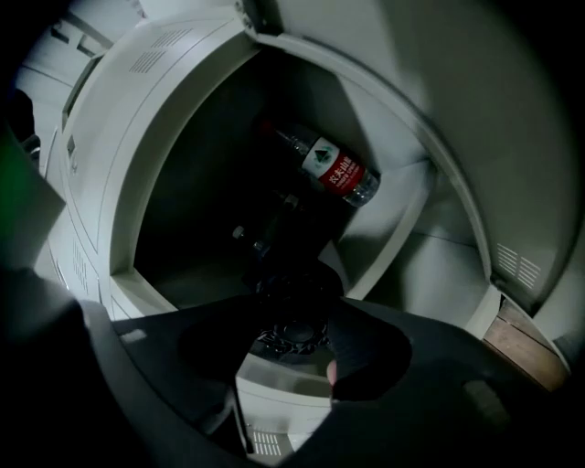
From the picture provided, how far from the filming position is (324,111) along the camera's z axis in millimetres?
156

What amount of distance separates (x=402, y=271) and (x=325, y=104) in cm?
37.6

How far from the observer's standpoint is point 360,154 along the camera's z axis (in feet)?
0.654

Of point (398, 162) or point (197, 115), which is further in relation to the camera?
point (398, 162)

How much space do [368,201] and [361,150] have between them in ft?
0.273

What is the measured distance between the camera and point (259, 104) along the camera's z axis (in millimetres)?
162

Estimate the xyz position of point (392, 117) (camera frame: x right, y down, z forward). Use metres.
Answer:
(0.105, -0.120, 0.104)

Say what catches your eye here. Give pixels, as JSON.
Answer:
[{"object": "open locker", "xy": [151, 285]}]

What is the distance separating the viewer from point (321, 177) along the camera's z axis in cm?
20.7

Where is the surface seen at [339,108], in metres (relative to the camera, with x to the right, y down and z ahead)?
(0.057, -0.154, 0.137)

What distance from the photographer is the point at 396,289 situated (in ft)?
0.891

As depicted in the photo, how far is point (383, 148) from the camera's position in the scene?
6.12 inches

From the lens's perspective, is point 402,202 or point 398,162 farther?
point 398,162

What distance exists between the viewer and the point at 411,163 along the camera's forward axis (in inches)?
5.51

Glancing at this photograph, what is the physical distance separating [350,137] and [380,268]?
186 mm

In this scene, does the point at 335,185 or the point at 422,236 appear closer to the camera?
the point at 335,185

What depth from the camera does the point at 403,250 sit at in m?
0.309

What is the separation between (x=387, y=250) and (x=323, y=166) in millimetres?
143
